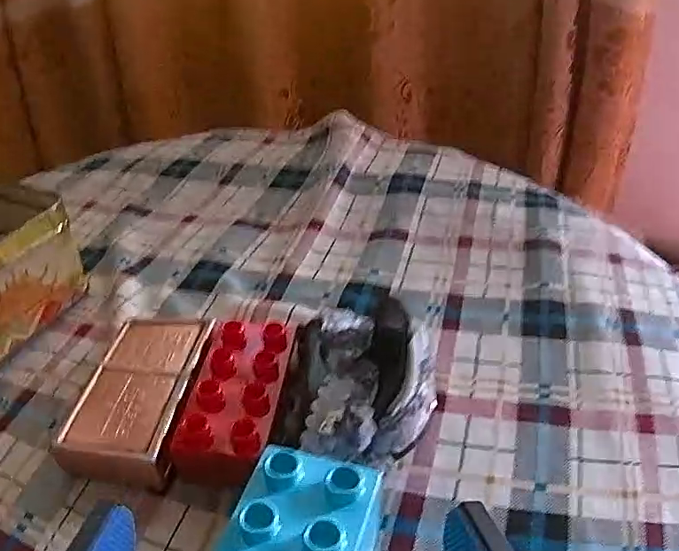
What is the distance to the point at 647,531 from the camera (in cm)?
13.7

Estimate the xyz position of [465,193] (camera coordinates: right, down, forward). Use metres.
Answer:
(0.074, -0.049, 0.312)

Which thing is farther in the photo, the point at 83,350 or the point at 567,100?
the point at 567,100

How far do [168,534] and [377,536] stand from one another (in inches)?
2.58

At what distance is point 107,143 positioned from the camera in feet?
2.235

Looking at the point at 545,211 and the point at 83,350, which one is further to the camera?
the point at 545,211

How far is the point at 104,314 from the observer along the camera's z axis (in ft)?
0.801

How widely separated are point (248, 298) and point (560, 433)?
148 mm

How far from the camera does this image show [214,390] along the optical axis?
0.576 feet

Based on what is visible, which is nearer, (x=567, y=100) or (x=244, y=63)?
(x=567, y=100)

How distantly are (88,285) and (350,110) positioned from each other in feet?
1.429

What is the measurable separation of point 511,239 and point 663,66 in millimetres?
558

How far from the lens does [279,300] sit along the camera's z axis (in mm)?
248

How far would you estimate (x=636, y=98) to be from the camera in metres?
0.532

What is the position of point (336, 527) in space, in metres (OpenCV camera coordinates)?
(0.000, 0.055, 0.111)

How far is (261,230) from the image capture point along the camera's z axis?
299 mm

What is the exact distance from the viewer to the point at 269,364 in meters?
0.180
